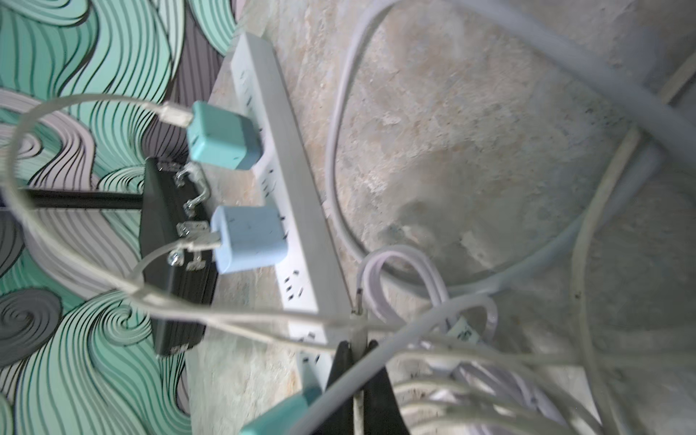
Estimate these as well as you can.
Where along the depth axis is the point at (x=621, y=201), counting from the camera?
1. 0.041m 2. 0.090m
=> 2.
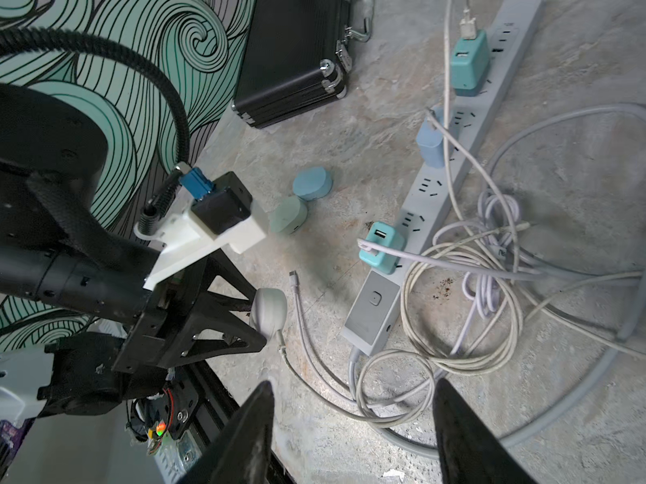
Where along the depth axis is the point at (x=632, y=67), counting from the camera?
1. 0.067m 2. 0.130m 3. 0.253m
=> 3.
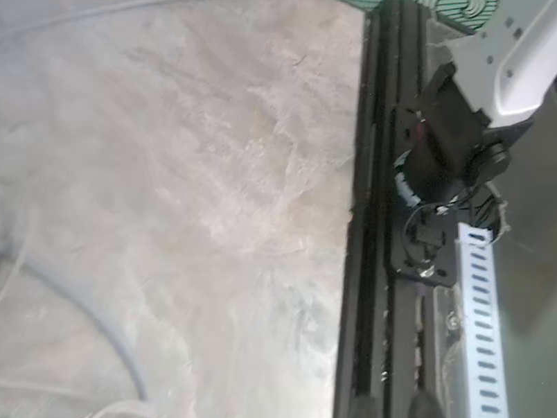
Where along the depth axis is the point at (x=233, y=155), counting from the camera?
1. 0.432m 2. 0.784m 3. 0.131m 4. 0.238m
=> 1.
